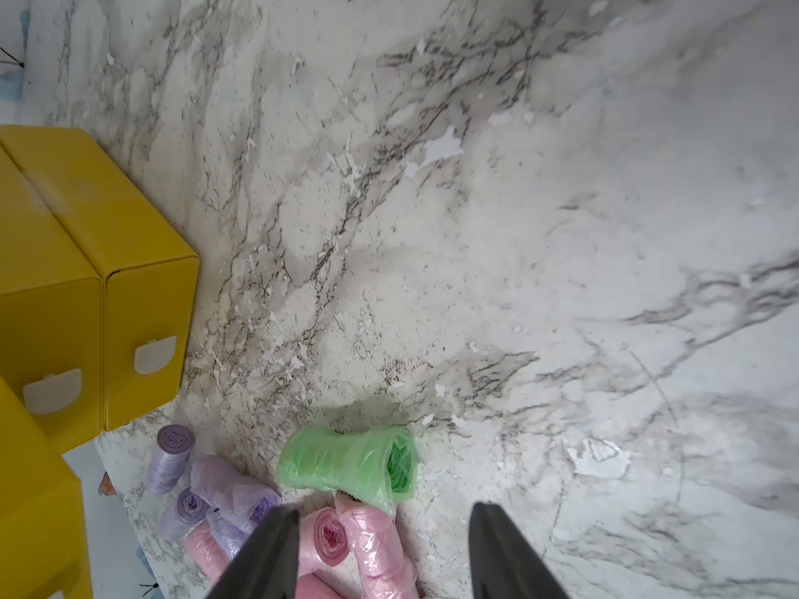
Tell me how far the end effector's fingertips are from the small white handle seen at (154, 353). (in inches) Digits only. 12.8
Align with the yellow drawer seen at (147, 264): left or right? left
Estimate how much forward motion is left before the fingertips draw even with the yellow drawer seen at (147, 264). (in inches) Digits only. 8.6
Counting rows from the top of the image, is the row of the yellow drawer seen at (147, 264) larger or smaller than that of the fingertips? Smaller.
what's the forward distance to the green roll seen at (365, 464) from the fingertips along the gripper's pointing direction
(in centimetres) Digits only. 10.4
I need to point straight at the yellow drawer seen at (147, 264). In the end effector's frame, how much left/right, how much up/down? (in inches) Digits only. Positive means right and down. (-6.8, 0.8)
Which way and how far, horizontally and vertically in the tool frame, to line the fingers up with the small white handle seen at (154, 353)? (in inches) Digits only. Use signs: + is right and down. (-7.7, 4.2)
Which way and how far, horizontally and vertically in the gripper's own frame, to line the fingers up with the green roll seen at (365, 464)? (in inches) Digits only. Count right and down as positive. (-0.2, 3.6)
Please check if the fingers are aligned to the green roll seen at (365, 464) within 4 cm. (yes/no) No.
